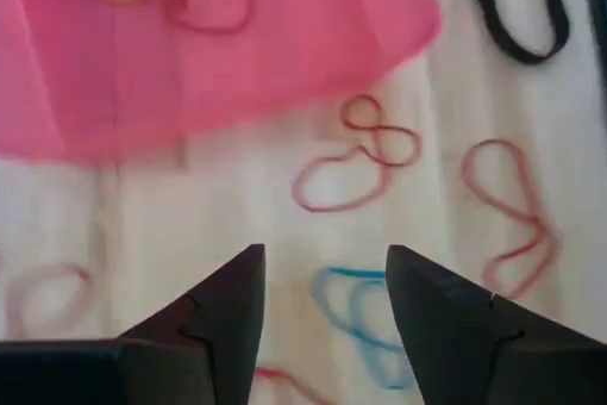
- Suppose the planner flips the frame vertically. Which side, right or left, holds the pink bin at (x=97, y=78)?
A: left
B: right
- A
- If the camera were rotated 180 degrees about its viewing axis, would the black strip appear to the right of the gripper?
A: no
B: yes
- A
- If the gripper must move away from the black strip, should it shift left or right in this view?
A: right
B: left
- B
